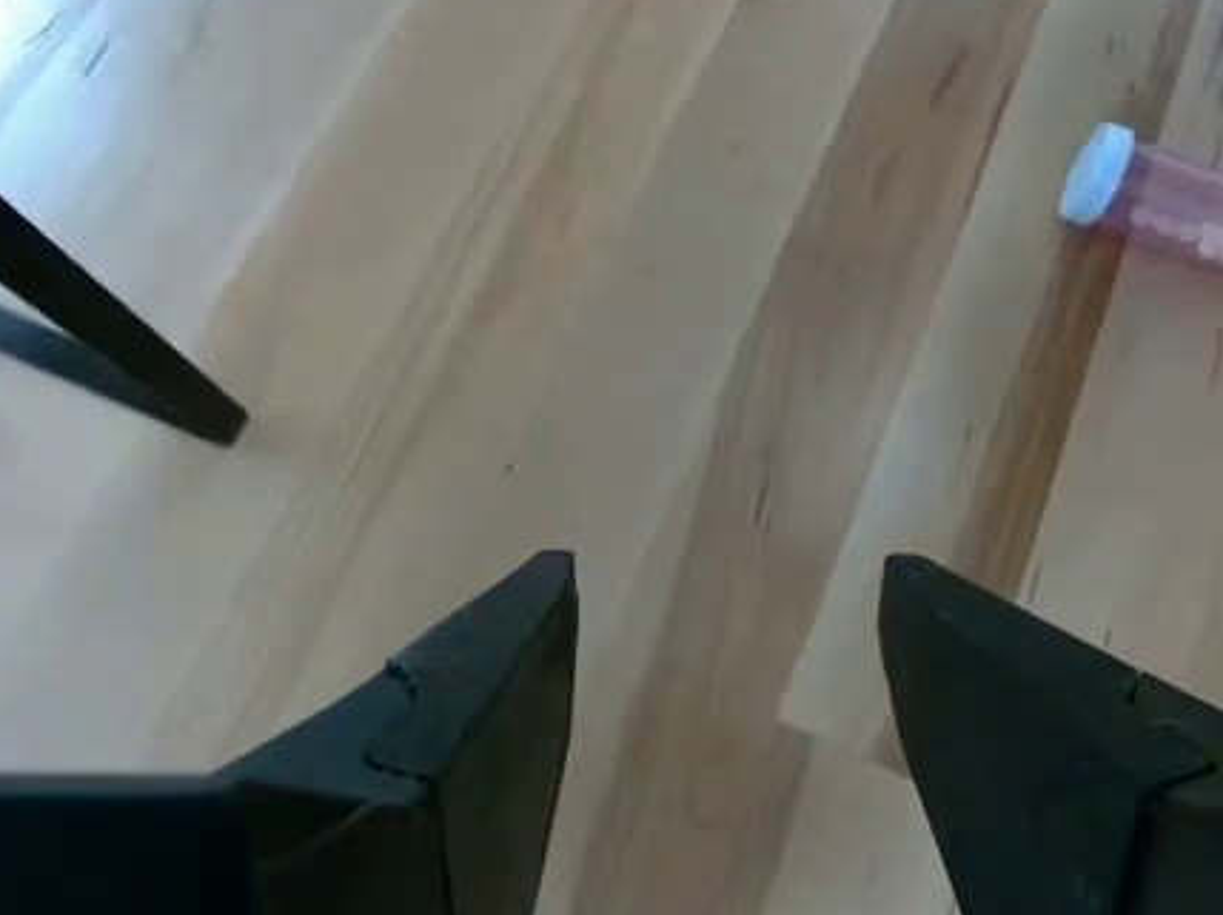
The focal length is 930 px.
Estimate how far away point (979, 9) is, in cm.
28.2
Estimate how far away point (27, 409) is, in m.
0.236
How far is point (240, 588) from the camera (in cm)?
22.3
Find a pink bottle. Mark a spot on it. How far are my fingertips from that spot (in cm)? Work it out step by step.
Where the fingertips would meet: at (747, 599), depth ≈ 11.0 cm
Pink bottle: at (1147, 192), depth ≈ 25.9 cm
Forward = object depth − fingertip depth = 25.9 − 11.0 = 14.9 cm
Right of the fingertips ≈ 12.7 cm
Down from the fingertips ≈ -8.8 cm
Distance = √(forward² + right² + down²) = √(14.9² + 12.7² + (-8.8)²) = 21.5 cm
